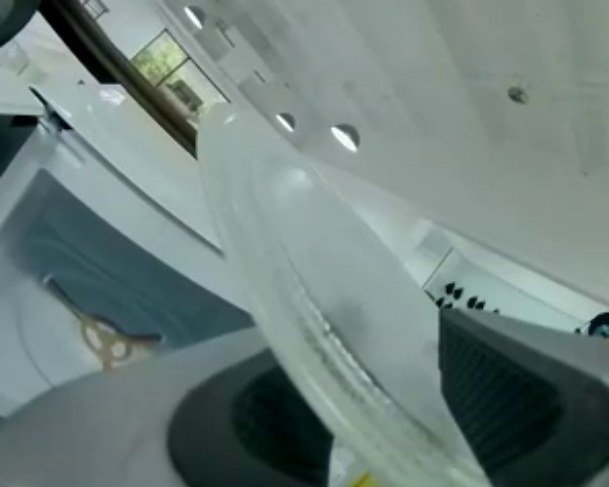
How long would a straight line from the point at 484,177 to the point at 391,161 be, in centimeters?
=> It comes to 140.9 centimeters.
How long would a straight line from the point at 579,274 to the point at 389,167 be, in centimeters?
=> It comes to 290.1 centimeters.
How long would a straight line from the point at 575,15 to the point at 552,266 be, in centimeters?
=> It comes to 260.6 centimeters.
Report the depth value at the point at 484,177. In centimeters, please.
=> About 346.9 centimeters from the camera.
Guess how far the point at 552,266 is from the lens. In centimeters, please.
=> Roughly 277.1 centimeters from the viewpoint.
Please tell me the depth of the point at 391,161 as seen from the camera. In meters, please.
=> 4.341 meters from the camera.
